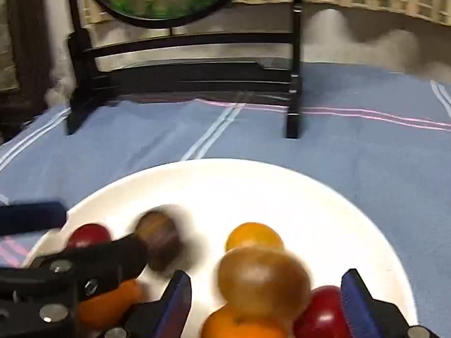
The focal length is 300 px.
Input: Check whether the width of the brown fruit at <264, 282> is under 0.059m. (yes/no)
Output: yes
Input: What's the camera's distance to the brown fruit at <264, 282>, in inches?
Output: around 4.9in
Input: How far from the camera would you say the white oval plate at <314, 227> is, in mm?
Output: around 210mm
